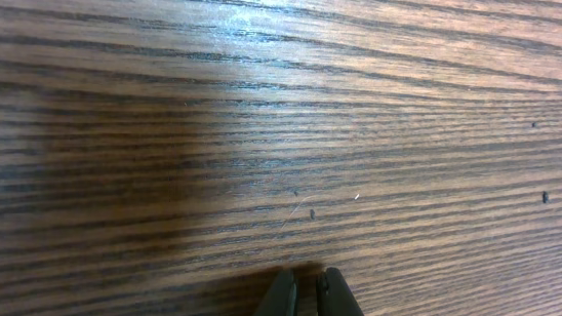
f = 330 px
How far does the spot at (327, 298) lie from the point of view of this shot? 0.076 m
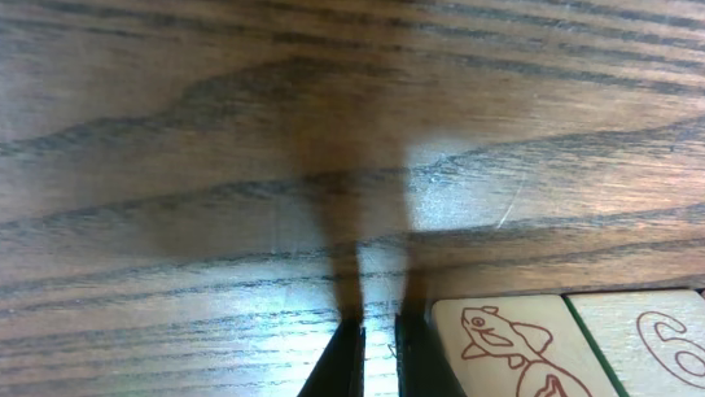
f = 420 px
How far does the spot at (201, 88) lie from the point of view of this shot? 0.064 m
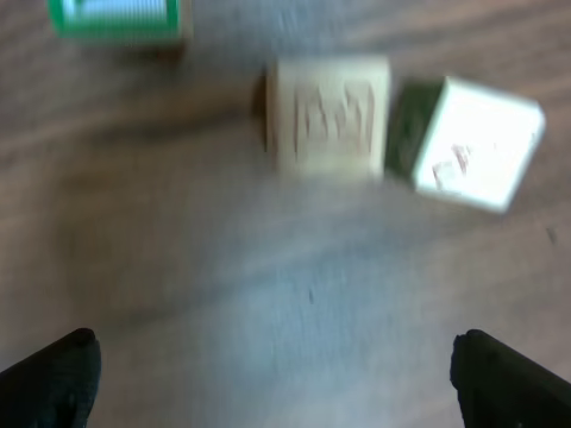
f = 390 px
How far does the spot at (71, 265) lie from the point of view of this shot? 0.140 m
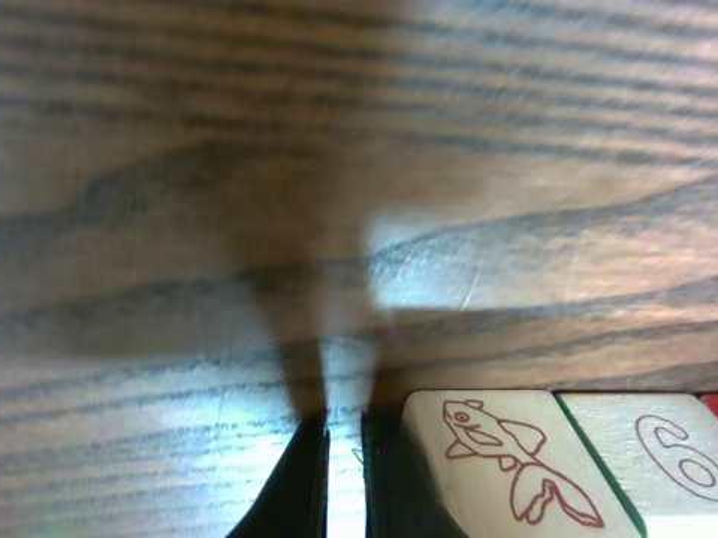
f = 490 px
How far does the spot at (47, 177) lie from the point of view of this shot? 0.062 m
